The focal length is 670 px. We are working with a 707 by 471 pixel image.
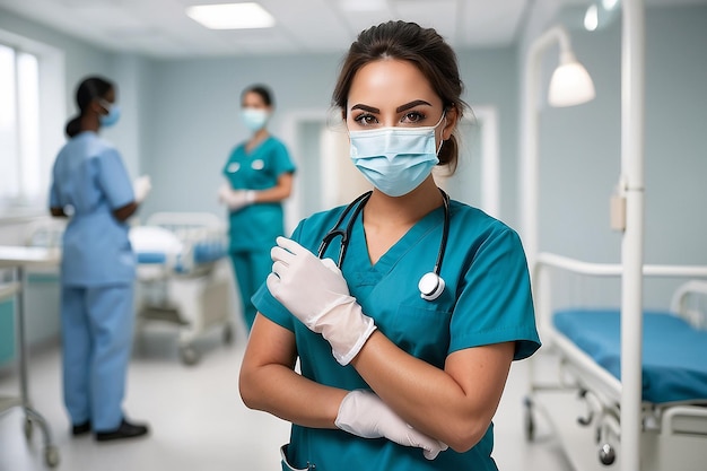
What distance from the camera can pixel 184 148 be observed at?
17.3 ft

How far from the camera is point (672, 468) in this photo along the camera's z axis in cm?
161

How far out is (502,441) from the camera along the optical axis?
2549mm

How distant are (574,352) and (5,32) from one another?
349cm

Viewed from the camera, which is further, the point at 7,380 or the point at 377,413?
the point at 7,380

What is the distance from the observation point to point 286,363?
3.21 ft

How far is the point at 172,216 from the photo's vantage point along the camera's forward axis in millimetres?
4934

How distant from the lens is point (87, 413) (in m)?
2.61

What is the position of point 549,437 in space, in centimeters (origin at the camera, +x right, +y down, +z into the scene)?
(77, 79, 262)

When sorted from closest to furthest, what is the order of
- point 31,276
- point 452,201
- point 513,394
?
point 452,201
point 513,394
point 31,276

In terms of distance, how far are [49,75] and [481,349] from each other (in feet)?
13.8

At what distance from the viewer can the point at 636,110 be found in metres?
1.48

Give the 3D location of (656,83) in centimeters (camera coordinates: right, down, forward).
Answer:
(89, -45, 195)

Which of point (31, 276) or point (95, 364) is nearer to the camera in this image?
point (95, 364)

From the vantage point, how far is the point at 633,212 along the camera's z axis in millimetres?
1497

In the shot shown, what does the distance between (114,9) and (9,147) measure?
1.08 m

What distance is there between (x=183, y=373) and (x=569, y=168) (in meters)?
2.39

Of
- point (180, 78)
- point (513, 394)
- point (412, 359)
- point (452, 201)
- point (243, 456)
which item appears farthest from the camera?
point (180, 78)

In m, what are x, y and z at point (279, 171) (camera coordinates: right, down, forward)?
(-0.36, -0.31, 3.25)

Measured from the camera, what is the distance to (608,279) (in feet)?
11.3

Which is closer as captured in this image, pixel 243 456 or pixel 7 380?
pixel 243 456

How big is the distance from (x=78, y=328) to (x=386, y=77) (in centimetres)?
204

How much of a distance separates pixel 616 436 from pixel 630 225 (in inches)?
23.9
